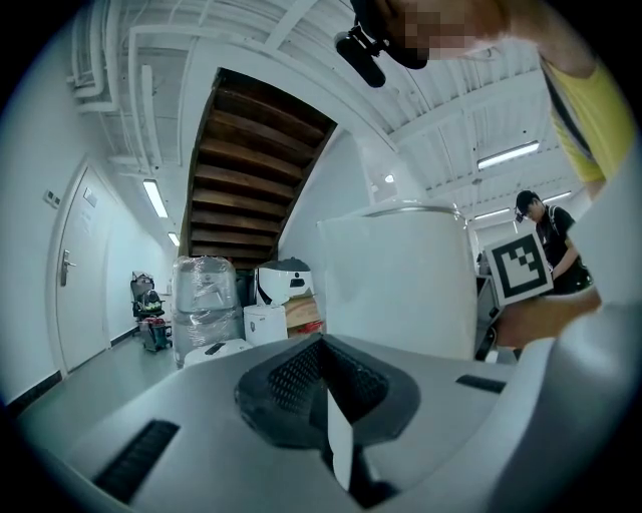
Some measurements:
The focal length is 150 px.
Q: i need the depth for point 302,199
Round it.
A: 2.1m
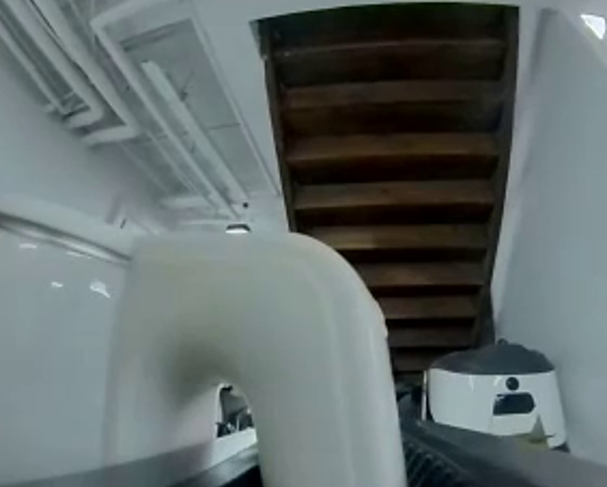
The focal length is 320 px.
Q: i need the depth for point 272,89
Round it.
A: 1.7m
